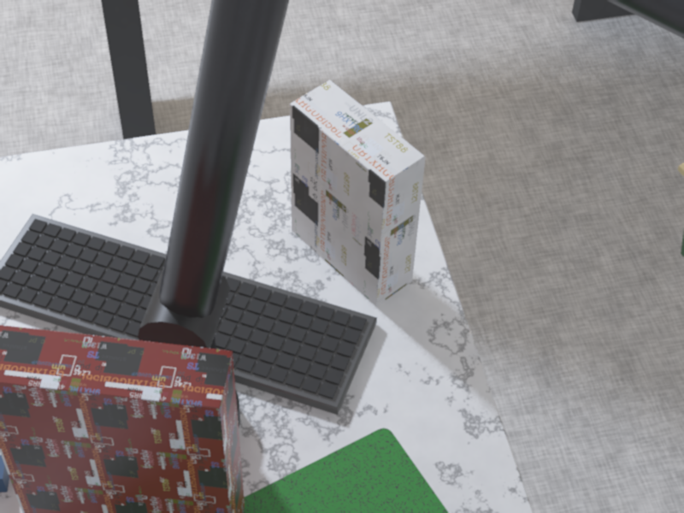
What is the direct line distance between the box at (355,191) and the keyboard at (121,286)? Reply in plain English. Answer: The keyboard at (121,286) lies at a distance from the box at (355,191) of about 0.30 m.
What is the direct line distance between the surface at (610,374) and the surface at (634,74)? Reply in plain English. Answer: The surface at (634,74) lies at a distance from the surface at (610,374) of about 0.82 m.
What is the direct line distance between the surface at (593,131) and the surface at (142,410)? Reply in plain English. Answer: The surface at (142,410) lies at a distance from the surface at (593,131) of about 1.86 m.
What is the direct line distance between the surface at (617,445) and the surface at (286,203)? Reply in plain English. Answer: The surface at (286,203) lies at a distance from the surface at (617,445) of about 0.98 m.
